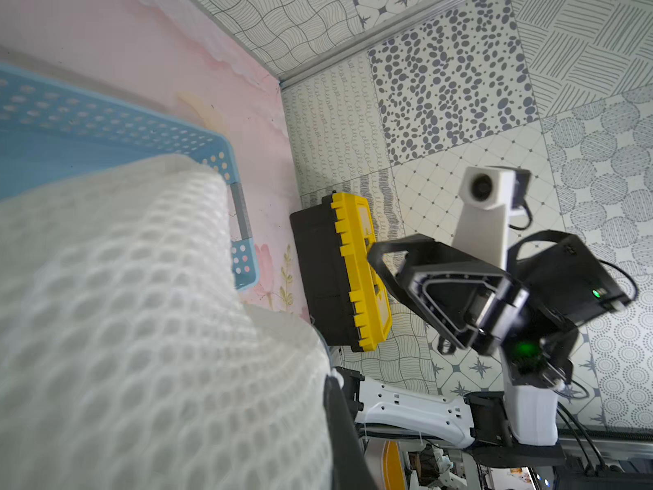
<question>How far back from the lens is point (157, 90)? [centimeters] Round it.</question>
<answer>40 centimeters</answer>
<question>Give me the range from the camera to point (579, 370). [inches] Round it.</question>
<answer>26 inches</answer>
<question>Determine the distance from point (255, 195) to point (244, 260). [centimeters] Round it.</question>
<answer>21 centimeters</answer>
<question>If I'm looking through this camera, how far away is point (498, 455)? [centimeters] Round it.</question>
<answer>44 centimeters</answer>
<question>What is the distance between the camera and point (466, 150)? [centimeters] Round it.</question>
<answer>70 centimeters</answer>
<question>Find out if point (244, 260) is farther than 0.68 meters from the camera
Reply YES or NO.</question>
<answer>NO</answer>
